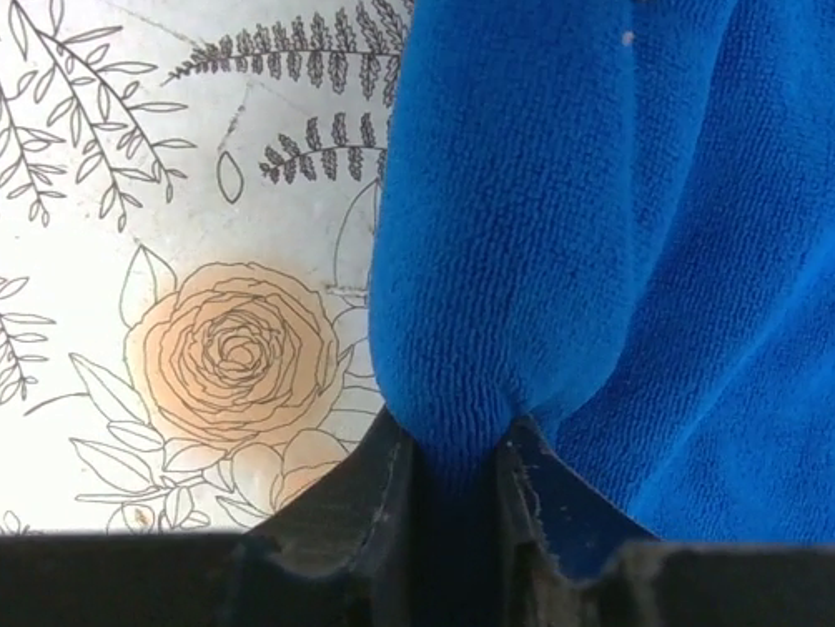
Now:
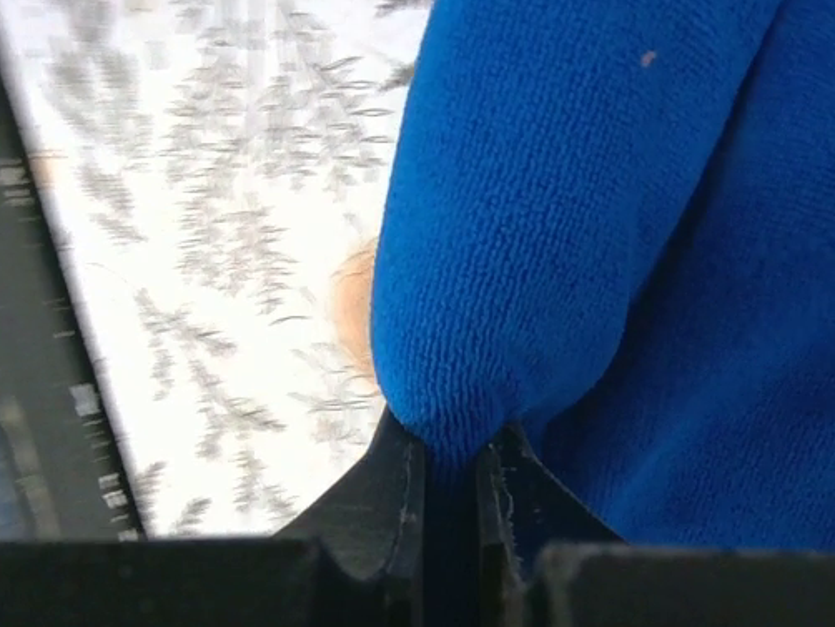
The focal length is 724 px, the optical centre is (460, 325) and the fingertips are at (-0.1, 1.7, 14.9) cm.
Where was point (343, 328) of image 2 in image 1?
[157, 395]
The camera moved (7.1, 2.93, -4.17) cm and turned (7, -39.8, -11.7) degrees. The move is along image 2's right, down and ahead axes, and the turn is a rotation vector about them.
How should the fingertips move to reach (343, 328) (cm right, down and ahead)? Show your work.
Same point in image 1: (157, 395)
Lens distortion: small
Corrected for the turn = (157, 395) rotated by (-7, 39.8, 11.7) degrees = (662, 475)
Disparity in x = 662 - 343 = 319 px
Pixels from centre = 662 - 460 = 202 px
Depth = (focal length * move right - pixels from centre * move ahead) / disparity = (724 * 7.1 - 202 * (-4.17)) / 319 = (5140.4 - (-842.34)) / 319 = 5982.74 / 319 = 18.8 cm
Right of the camera = (x - centre x) * depth / focal length = (343 - 460) * 18.8 / 724 = -3.0 cm
Down from the camera = (y - centre y) * depth / focal length = (328 - 325) * 18.8 / 724 = 0.1 cm
From the fingertips = (right, down, depth) - fingertips = (-3.0, 0.1, 18.8) - (-0.1, 1.7, 14.9) = (-2.9, -1.6, 3.9) cm
Is that point where the fingertips would close? no
